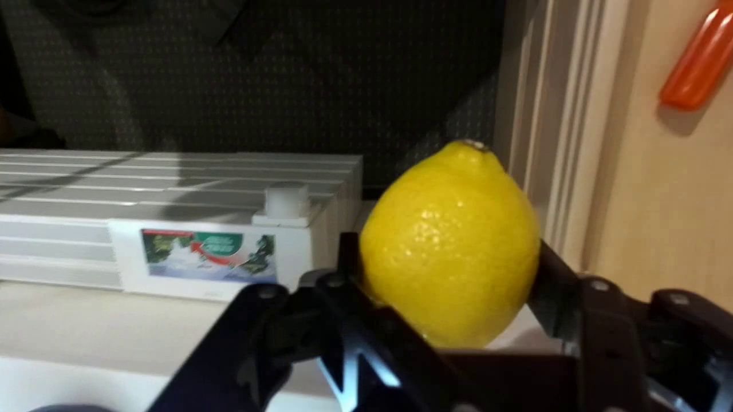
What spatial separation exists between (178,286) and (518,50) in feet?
2.26

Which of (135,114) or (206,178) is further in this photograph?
(135,114)

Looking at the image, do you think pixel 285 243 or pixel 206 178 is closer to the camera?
pixel 285 243

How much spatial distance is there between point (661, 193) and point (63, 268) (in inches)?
30.54

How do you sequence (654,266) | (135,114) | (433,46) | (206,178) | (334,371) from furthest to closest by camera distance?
1. (135,114)
2. (433,46)
3. (206,178)
4. (654,266)
5. (334,371)

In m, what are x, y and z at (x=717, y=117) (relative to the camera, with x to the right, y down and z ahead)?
(0.270, -0.070, 0.324)

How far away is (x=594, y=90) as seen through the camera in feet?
1.20

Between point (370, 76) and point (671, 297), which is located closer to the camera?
point (671, 297)

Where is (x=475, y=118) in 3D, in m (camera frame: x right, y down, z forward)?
(0.277, -0.228, 1.066)

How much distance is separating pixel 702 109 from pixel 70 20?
143.6 cm

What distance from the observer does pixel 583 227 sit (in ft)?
1.30

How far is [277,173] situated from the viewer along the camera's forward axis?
81.7 centimetres

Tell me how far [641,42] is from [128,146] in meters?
1.34

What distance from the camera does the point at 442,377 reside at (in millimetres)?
77

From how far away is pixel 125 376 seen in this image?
1.519ft

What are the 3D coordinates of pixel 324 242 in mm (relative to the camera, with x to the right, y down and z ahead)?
(-63, 51, 630)

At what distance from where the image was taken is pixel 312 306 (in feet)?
0.39

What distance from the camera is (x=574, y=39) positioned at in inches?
16.80

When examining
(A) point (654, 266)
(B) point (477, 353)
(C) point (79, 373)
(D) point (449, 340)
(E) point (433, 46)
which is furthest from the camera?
(E) point (433, 46)

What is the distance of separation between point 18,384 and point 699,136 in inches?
29.07

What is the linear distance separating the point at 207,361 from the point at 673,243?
40.2 cm

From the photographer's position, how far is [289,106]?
115.3 cm

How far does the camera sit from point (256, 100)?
116.2 centimetres
